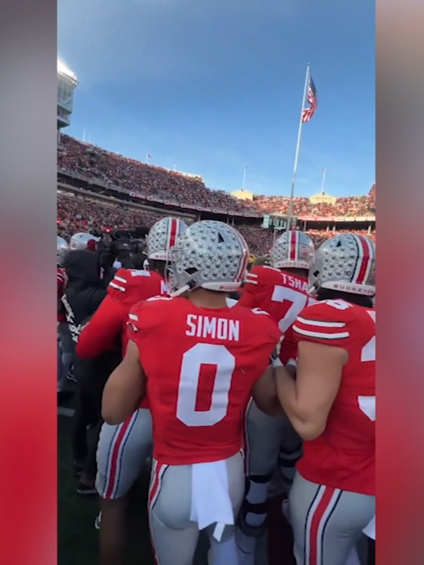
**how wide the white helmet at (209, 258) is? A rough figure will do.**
Best guess: 0.3 metres.

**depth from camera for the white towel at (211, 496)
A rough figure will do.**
Maybe 2.1 metres.

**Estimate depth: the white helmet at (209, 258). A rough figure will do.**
It's roughly 2.1 metres from the lens.

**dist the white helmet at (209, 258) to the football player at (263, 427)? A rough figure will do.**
About 1.2 metres, straight-line.

